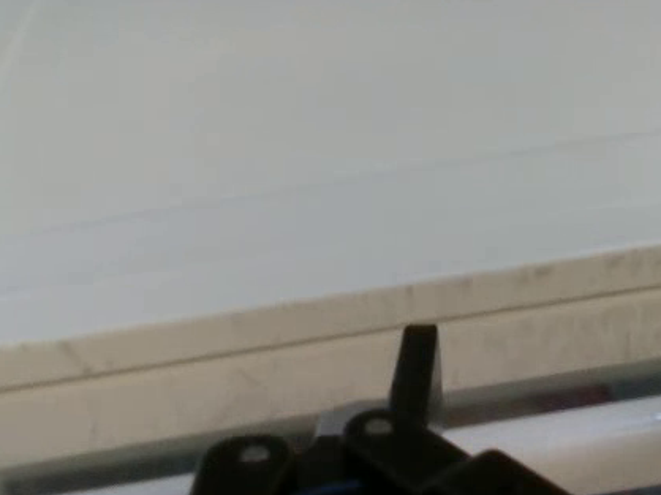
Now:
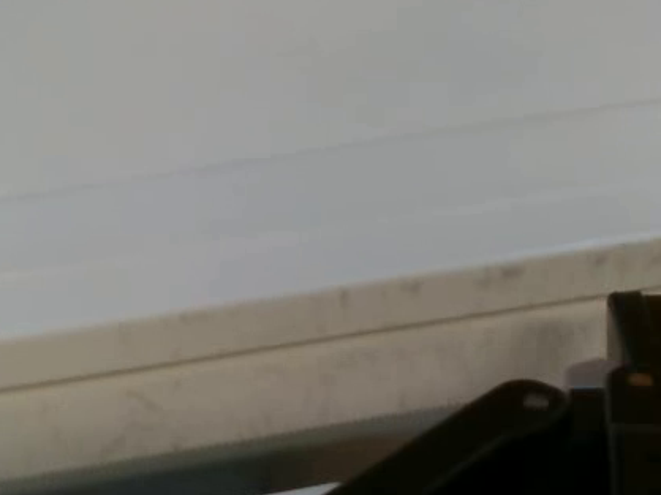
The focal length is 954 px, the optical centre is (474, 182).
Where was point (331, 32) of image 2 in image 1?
[388, 76]
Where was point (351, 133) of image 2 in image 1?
[409, 161]
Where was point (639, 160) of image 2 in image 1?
[648, 181]
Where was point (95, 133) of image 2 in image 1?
[198, 164]
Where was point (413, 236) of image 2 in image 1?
[463, 245]
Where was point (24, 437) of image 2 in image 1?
[152, 408]
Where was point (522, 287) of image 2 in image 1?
[552, 285]
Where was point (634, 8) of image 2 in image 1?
[646, 52]
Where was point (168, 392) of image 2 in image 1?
[267, 372]
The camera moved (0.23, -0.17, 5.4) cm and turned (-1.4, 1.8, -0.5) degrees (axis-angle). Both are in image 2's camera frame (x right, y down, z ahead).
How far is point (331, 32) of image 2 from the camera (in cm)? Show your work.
Same point in image 1: (388, 76)
Lens distortion: small
Without the rotation = (388, 76) rotated by (1.4, -1.8, 0.5) degrees = (358, 51)
Disparity in x = 358 - 331 = 27 px
Pixels from centre = 358 - 474 = -116 px
Depth = (focal length · move right - pixels from centre · move ahead) / disparity = (954 · 0.23 - (-116) · 5.4) / 27 = (219.42 - (-626.4)) / 27 = 845.82 / 27 = 31.3 cm
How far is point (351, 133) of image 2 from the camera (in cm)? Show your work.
Same point in image 1: (409, 161)
Lens distortion: small
Without the rotation = (409, 161) rotated by (1.4, -1.8, 0.5) degrees = (379, 137)
Disparity in x = 379 - 351 = 28 px
Pixels from centre = 379 - 474 = -95 px
Depth = (focal length · move right - pixels from centre · move ahead) / disparity = (954 · 0.23 - (-95) · 5.4) / 28 = (219.42 - (-513)) / 28 = 732.42 / 28 = 26.2 cm
